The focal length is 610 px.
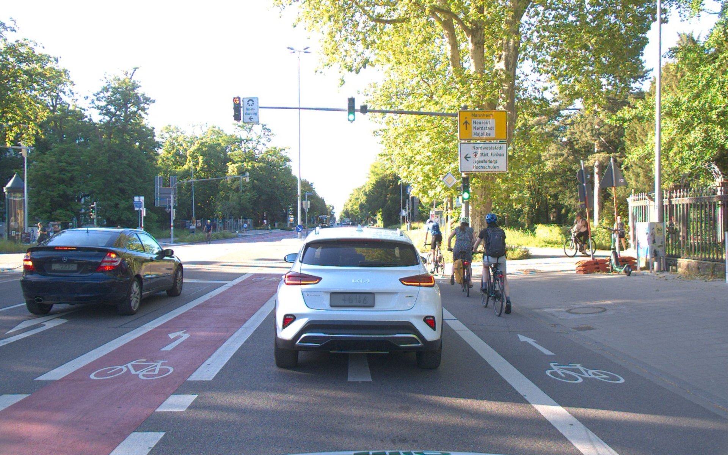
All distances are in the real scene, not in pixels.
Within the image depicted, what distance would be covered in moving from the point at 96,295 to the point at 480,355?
19.4 ft

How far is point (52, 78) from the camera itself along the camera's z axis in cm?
2090

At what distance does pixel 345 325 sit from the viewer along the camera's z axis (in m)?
6.07

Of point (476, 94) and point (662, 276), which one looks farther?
point (476, 94)

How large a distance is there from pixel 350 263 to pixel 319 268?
1.08 ft

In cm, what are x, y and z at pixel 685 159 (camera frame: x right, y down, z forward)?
(847, -163, 1644)

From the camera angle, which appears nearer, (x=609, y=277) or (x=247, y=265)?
(x=609, y=277)

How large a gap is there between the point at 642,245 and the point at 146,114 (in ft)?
202

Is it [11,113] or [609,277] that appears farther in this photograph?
[11,113]

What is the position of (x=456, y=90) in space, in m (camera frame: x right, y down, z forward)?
(3.20, -4.69, 22.63)

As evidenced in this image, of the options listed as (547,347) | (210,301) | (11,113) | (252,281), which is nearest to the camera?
(547,347)

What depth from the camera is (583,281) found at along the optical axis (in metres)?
15.0

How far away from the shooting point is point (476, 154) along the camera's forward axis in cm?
2225

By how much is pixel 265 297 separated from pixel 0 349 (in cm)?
602

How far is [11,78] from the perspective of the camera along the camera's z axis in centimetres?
2145

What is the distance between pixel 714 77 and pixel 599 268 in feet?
18.9

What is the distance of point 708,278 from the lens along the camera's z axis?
44.3 ft

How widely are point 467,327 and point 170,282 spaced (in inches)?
247

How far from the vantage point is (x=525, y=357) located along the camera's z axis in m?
7.42

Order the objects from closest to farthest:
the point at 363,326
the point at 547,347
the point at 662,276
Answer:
1. the point at 363,326
2. the point at 547,347
3. the point at 662,276

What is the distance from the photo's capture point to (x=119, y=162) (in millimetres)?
60707

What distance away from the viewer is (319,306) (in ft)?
20.0

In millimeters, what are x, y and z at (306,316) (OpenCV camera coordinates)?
(-633, 872, 6059)
